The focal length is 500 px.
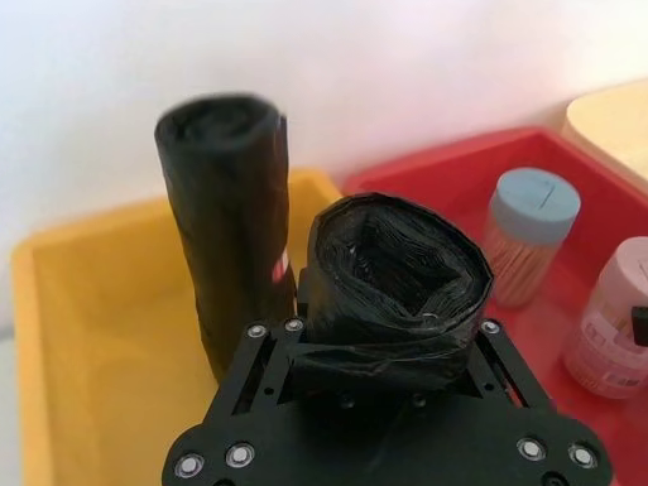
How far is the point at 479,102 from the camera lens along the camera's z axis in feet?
1.206

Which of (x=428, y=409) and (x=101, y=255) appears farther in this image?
(x=101, y=255)

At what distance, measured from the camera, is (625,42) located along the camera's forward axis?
39.9 centimetres

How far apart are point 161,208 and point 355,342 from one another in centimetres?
20.2

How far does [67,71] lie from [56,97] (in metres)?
0.014

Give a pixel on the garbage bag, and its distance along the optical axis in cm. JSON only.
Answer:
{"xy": [392, 282], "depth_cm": 15.2}

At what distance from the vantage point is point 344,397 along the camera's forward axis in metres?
0.128

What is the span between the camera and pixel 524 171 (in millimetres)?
317

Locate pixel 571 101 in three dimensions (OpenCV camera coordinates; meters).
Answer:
(0.215, -0.123, 0.416)

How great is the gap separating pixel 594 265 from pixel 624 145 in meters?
0.189

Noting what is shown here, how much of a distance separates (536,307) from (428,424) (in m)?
0.261

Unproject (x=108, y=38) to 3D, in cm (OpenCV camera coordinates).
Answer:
(-9.9, -9.4, 23.1)

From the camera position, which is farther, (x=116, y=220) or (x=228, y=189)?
(x=116, y=220)

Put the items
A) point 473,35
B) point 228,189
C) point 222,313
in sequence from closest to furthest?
point 228,189 → point 222,313 → point 473,35

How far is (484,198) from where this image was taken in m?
0.403

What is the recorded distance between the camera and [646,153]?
49.7 cm

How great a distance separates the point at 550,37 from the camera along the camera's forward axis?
360 mm

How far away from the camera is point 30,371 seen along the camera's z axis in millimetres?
231
